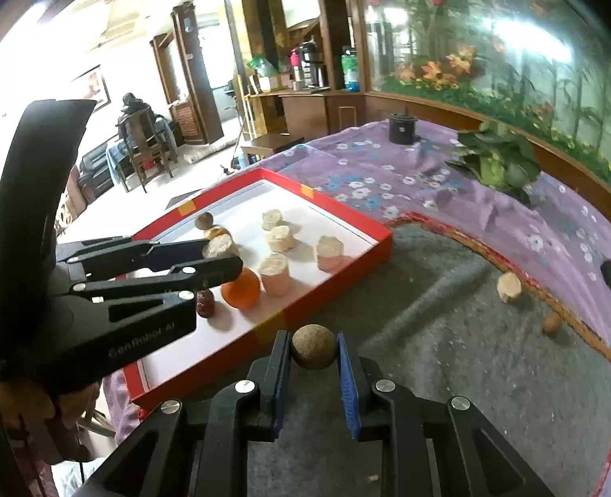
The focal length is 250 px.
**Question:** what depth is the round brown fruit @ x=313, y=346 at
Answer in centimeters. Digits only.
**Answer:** 10.2

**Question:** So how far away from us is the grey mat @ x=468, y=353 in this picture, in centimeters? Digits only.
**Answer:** 15.2

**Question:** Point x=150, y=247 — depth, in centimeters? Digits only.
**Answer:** 14.7

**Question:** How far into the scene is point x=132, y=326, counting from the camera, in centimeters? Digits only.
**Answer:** 7.1

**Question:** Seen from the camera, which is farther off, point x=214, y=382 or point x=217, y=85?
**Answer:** point x=217, y=85

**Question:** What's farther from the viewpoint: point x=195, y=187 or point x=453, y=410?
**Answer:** point x=195, y=187

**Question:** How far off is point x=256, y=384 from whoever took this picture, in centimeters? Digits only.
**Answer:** 7.4

